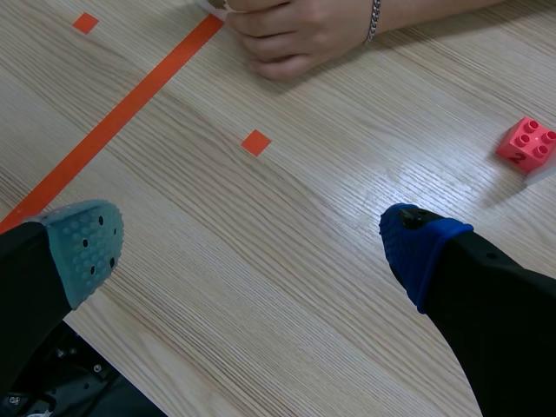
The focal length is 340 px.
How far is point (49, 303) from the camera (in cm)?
8.4
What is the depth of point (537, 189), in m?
0.29
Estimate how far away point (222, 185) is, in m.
0.29
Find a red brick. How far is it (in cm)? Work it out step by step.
Pixel: (529, 143)
Edges: (515, 166), (540, 124)
Size in the image = √((540 - 515)² + (166 - 124)²) = 49 px
Physical size ≈ 3.8 cm
Depth = focal length × physical size / size in the image = 340 × 3.8 / 49 = 26.4 cm
